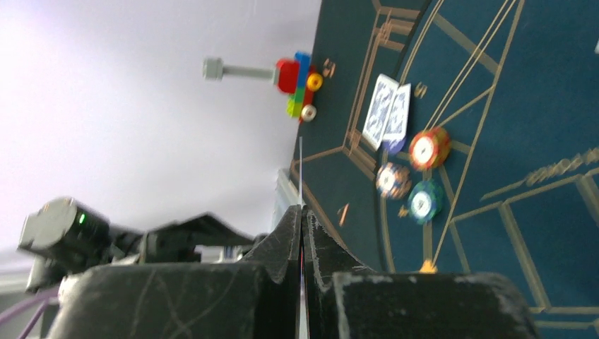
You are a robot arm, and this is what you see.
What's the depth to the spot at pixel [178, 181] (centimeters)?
76.4 cm.
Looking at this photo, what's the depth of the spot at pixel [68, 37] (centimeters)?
54.2 cm.
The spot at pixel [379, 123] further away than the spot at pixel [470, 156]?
Yes.
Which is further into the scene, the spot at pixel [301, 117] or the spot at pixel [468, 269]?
The spot at pixel [301, 117].
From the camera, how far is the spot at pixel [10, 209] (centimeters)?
66.0 cm.
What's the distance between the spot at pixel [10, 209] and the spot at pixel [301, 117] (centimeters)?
66.2 cm.
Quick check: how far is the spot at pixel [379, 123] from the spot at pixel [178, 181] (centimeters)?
54.6 cm.
